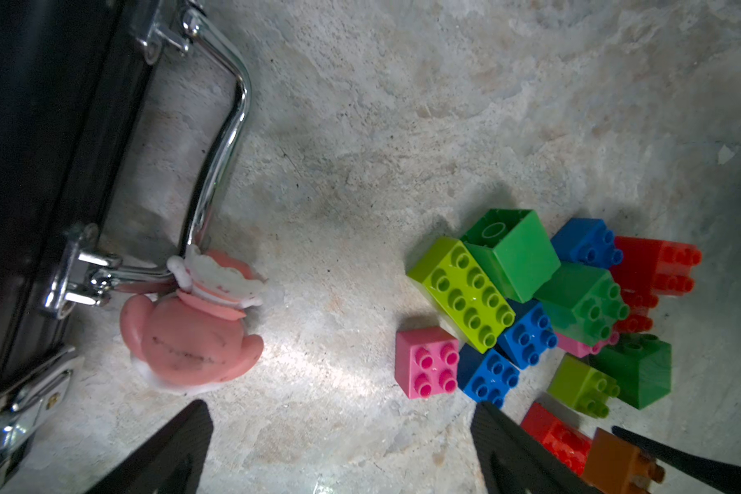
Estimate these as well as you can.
[request] Checking alignment with the black case at x=15, y=171: does the arm go left or right? Answer in a sentence.
[reply] With respect to the fingers, the black case at x=15, y=171 is located on the left.
[request] Report fingertip-to-pink-and-white toy figurine at x=194, y=338 range. Reply in plain English.
[reply] Straight-line range from the fingertips to the pink-and-white toy figurine at x=194, y=338: 2.5 inches.
[request] Along the tool's pointing axis, how far past the tip is the black case at x=15, y=171? Answer in a sentence.
[reply] Depth-wise, along the approach, the black case at x=15, y=171 lies in front of the fingers by 0.4 inches.
